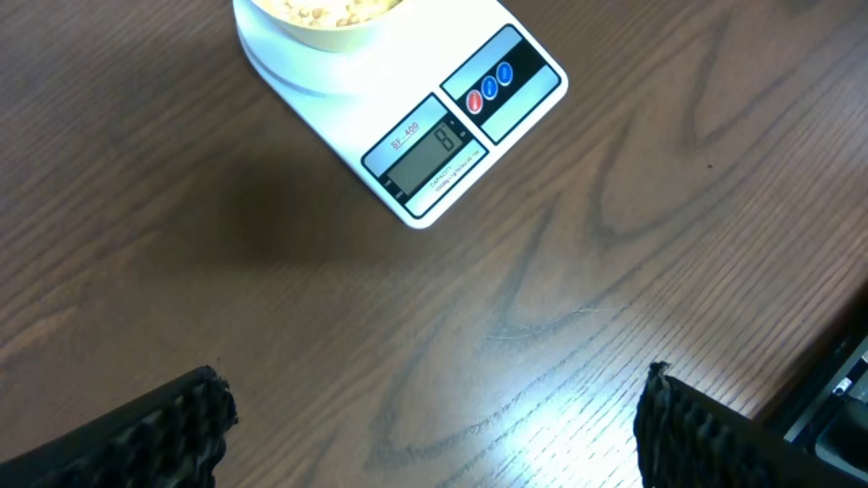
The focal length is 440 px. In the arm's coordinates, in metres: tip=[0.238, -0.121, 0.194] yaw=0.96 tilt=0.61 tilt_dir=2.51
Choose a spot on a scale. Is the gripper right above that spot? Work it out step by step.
Scale: at (448, 136)
Spot straight below the gripper: (432, 339)
Error right in the image ~ 0.008 m
Error up in the image ~ 0.133 m
Image right, in the arm's axes = (cos(yaw), sin(yaw)) = (cos(0.96), sin(0.96)) = (0.574, 0.819)
Image up, in the arm's axes = (-sin(yaw), cos(yaw)) = (-0.819, 0.574)
Move = error right * image right + error up * image up = 0.008 * (0.574, 0.819) + 0.133 * (-0.819, 0.574) = (-0.104, 0.083) m
Target = tip + move = (0.238, -0.121) + (-0.104, 0.083) = (0.134, -0.038) m
Distance to move = sqrt((-0.104)**2 + 0.083**2) = 0.133 m
Lined up (within 0.02 m)? 0.133 >= 0.02, so no
